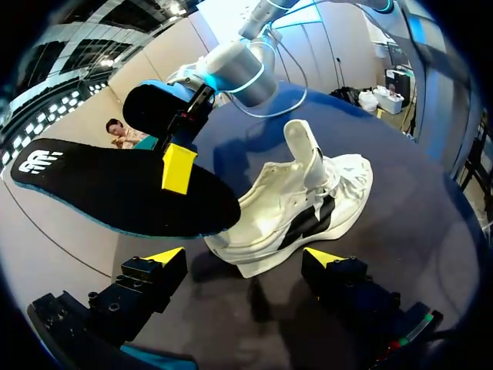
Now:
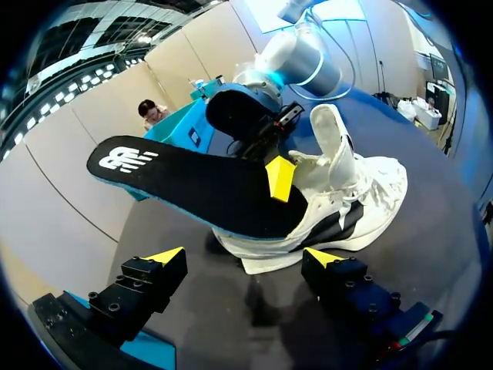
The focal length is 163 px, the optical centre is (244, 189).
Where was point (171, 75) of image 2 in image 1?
hidden
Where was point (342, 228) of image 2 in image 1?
[319, 220]
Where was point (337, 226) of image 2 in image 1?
[313, 218]
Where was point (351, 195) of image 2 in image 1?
[323, 191]
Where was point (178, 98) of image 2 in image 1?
hidden
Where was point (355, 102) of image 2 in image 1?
[316, 105]
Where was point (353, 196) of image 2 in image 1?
[324, 192]
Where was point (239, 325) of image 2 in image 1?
[249, 326]
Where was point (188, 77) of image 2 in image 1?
hidden
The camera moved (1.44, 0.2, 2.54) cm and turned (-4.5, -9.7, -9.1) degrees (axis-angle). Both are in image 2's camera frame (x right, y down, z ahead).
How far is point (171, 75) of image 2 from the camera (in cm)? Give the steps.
In image 1: hidden, so can't triangulate
Depth ≈ 189.8 cm
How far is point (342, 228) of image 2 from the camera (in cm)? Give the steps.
In image 1: (319, 220)
Lens distortion: too large to triangulate
Depth ≈ 15.0 cm
